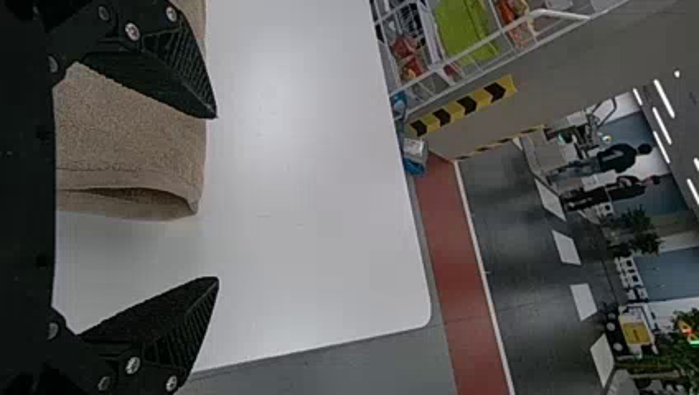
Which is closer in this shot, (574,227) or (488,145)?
(488,145)

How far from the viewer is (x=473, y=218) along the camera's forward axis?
3.427 metres

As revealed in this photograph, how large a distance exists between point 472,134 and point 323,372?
2.108m

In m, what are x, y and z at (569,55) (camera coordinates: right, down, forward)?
(1.243, -0.818, 2.055)

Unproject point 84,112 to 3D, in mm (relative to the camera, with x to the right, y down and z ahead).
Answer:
(-205, -63, 270)

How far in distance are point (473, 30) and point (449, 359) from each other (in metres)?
1.905

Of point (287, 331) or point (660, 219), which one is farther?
point (660, 219)

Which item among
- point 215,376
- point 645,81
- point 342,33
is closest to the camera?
point 342,33

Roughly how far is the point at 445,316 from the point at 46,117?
2.533 meters

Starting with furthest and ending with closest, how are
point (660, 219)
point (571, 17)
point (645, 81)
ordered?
1. point (660, 219)
2. point (645, 81)
3. point (571, 17)

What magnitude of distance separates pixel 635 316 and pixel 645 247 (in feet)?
16.034

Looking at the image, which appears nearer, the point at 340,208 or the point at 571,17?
the point at 340,208

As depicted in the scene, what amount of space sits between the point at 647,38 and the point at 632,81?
17.54 inches

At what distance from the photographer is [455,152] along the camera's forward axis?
309.1 cm

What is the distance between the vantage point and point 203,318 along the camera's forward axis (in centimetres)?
18.5

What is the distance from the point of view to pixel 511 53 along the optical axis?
1.790 metres

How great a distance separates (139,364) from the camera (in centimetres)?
13.6

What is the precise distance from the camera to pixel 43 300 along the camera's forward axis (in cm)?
10.1

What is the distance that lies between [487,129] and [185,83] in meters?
2.856

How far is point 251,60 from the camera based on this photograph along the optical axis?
44.1 centimetres

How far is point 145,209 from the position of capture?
11.00 inches

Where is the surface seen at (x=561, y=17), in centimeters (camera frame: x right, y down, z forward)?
(89.3, -77.4, 153.4)

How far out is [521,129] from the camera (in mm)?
2834
